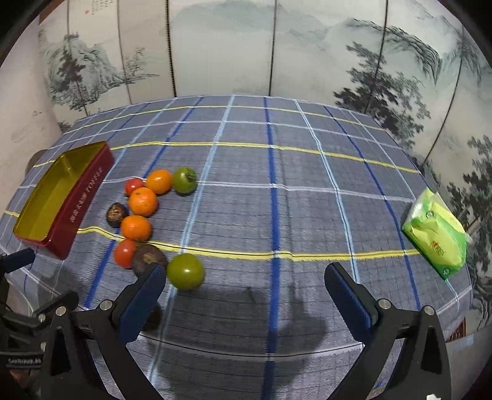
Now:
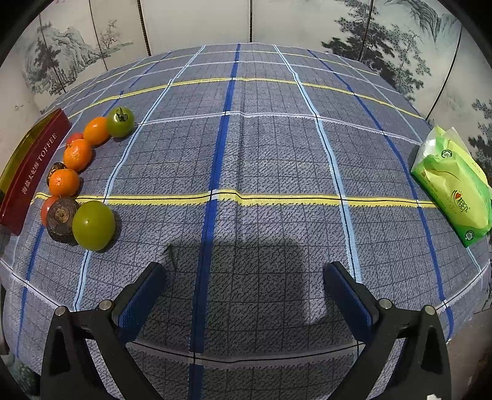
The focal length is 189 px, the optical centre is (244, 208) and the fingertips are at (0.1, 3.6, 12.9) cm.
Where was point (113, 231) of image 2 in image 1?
[202, 277]
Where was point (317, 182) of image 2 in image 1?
[337, 244]
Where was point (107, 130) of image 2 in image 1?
[171, 184]
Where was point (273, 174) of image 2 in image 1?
[310, 239]
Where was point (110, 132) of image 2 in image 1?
[175, 187]
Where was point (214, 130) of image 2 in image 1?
[267, 202]
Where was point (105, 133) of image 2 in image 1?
[169, 186]
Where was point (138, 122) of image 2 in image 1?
[197, 181]
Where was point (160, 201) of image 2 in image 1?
[236, 256]
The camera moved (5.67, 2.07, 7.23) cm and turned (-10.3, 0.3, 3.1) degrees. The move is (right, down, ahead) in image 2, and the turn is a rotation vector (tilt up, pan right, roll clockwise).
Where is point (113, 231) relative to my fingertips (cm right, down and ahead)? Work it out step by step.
Same point in image 1: (202, 277)
Lens distortion: too large to triangulate
Depth ~ 11.2 cm
Right of the camera ~ -9.5 cm
Down from the camera ~ 1.7 cm
Offset = (right, down, depth) - fingertips = (-9.5, 1.7, 11.2) - (0.1, 3.6, 12.9) = (-9.6, -1.9, -1.7) cm
Between the fingers? no
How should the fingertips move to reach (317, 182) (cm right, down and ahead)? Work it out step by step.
Same point in image 1: (337, 244)
Lens distortion: too large to triangulate
Depth ~ 14.3 cm
Right of the camera ~ 5.9 cm
Down from the camera ~ -2.2 cm
Offset = (right, down, depth) - fingertips = (5.9, -2.2, 14.3) - (0.1, 3.6, 12.9) = (5.8, -5.8, 1.4) cm
Between the fingers? no
